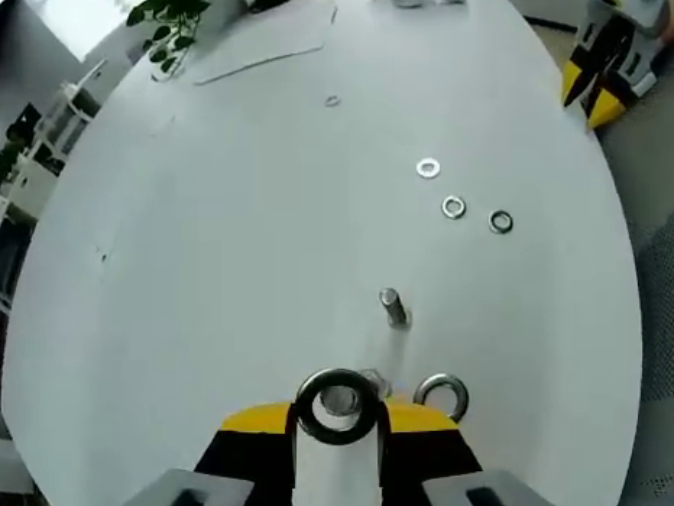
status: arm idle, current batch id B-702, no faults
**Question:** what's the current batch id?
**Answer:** it's B-702

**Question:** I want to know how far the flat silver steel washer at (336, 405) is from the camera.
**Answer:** 0.131 m

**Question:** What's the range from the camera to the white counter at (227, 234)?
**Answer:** 0.282 m

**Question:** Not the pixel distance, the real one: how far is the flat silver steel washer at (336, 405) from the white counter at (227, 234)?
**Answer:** 0.205 m

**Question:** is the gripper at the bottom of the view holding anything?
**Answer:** yes, it's holding a metal ring between its fingers.

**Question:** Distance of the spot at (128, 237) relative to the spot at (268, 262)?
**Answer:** 0.240 m

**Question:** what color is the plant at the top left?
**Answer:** the plant is green.

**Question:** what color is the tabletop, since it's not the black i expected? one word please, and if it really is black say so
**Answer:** white

